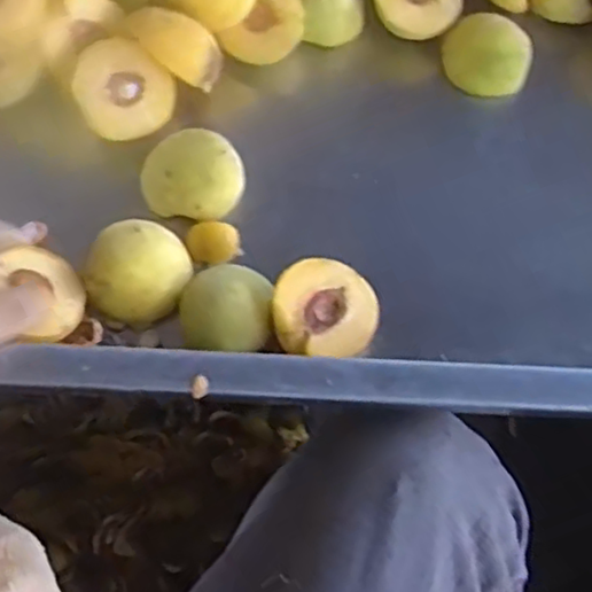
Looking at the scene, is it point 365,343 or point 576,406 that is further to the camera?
point 365,343

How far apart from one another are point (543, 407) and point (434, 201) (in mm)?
163

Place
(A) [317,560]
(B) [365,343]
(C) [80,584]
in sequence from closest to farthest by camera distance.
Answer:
(A) [317,560] → (B) [365,343] → (C) [80,584]

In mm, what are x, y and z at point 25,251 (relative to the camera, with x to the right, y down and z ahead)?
(-153, -25, 438)

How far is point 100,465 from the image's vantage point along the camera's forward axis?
0.665 m

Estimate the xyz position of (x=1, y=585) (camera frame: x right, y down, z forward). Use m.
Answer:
(-0.113, 0.111, 0.293)

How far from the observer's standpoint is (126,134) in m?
0.478

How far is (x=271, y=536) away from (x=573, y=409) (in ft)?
0.552

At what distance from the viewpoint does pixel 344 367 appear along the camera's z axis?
388 mm

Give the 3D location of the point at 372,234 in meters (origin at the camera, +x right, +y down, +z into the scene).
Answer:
(0.048, -0.039, 0.477)

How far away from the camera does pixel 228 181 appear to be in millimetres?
461

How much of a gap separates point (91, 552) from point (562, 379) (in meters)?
0.427

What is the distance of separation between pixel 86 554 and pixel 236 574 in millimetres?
283

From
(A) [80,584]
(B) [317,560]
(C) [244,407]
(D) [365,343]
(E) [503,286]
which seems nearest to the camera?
(B) [317,560]

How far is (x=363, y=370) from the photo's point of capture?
388 mm

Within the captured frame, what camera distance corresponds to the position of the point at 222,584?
0.401m

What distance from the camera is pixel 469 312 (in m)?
0.457

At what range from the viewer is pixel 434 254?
1.554ft

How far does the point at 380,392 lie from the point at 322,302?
0.067 m

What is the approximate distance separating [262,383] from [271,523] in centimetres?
7.5

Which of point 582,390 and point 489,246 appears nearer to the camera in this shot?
point 582,390

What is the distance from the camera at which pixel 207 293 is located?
0.426m

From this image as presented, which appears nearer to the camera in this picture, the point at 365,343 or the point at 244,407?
the point at 365,343
